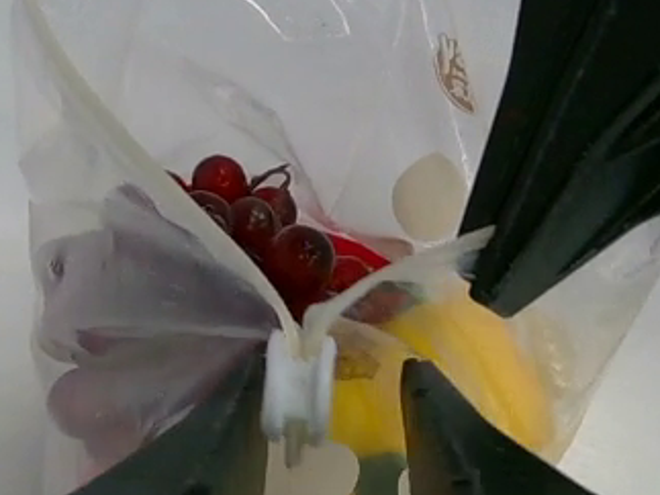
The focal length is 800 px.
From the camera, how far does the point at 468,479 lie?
88 millimetres

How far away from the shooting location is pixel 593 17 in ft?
0.338

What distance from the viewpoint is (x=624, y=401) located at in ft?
1.254

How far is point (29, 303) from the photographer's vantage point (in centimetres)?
38.3

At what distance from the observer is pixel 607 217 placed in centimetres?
12.8

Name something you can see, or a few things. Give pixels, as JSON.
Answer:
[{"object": "zip-top bag", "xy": [309, 48]}]

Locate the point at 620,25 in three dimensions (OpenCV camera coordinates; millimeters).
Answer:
(36, -27, 98)

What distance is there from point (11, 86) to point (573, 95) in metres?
0.426

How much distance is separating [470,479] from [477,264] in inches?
2.17

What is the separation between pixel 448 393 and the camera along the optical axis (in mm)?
123

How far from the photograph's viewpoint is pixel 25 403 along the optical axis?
1.158 ft

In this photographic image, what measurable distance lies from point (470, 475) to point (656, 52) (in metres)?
0.055

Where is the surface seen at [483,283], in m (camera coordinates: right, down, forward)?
(0.026, 0.006, 0.136)

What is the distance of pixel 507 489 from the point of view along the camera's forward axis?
85mm

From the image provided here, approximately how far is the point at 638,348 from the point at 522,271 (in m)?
0.300
